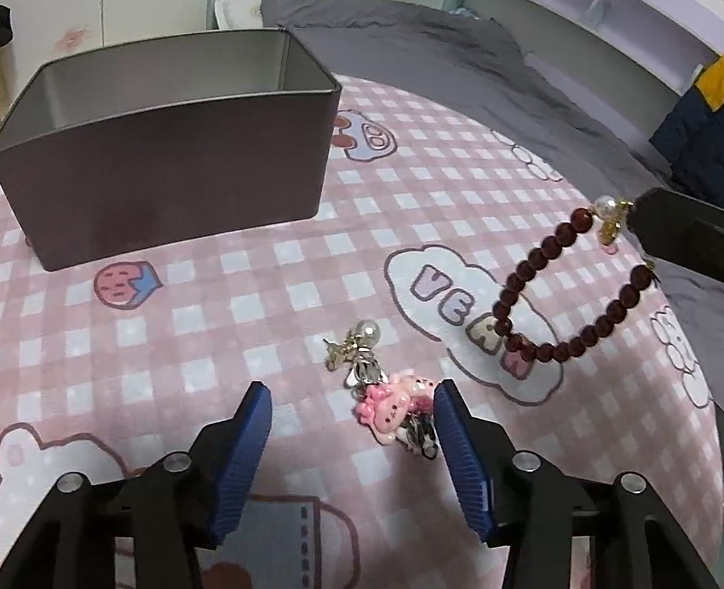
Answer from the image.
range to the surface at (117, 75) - 5.9 in
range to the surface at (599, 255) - 8.8 in
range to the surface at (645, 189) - 30.3 in
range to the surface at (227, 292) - 5.8 in
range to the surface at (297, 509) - 4.1 in
